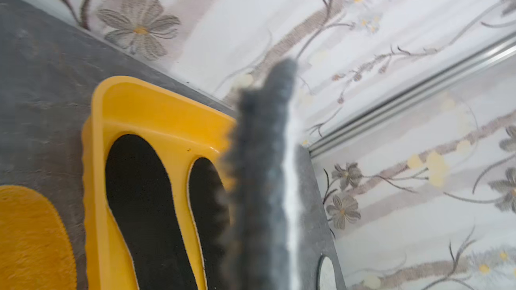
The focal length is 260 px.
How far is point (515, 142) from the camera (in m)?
0.66
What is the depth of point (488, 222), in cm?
66.4
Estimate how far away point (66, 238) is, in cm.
24.7
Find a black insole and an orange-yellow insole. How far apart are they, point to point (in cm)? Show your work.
Black insole: at (139, 187), depth ≈ 31.2 cm
Orange-yellow insole: at (5, 281), depth ≈ 20.5 cm
Difference in the image plane ≈ 7.7 cm
Depth difference = 31.2 - 20.5 = 10.7 cm
Straight-line distance = √(difference in the image plane² + depth difference²) = √(7.7² + 10.7²) = 13.2 cm
